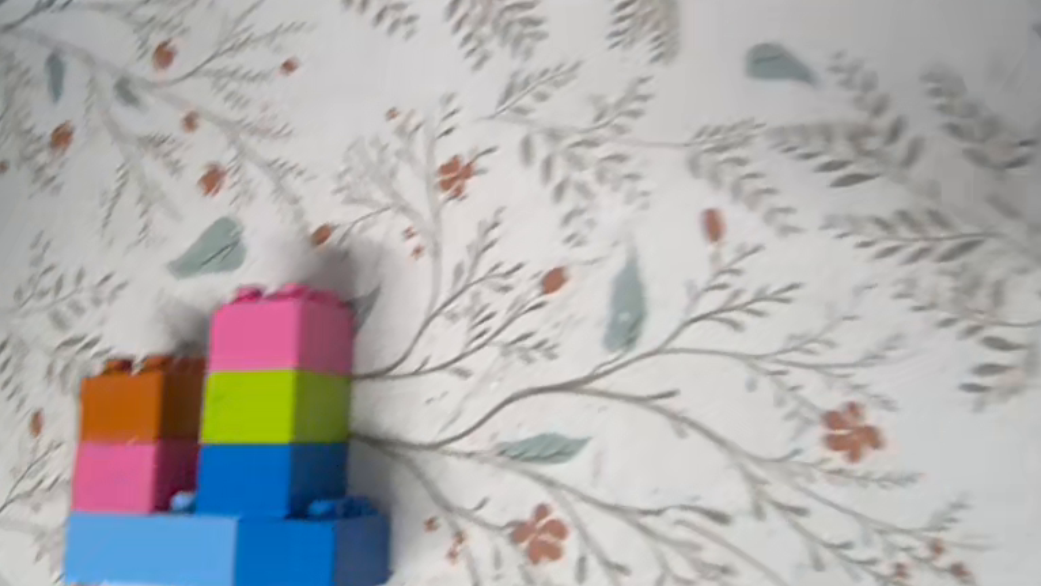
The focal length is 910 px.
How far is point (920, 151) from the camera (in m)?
0.251
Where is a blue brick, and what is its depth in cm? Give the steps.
Pixel: (253, 480)
Opposite edges: (197, 481), (345, 480)
Size in the image = √((345 − 197)² + (481 − 480)²) = 148 px
Physical size ≈ 4.2 cm
Distance = focal length × physical size / size in the image = 910 × 4.2 / 148 = 25.8 cm
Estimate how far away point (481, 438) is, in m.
0.275
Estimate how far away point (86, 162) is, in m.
0.352
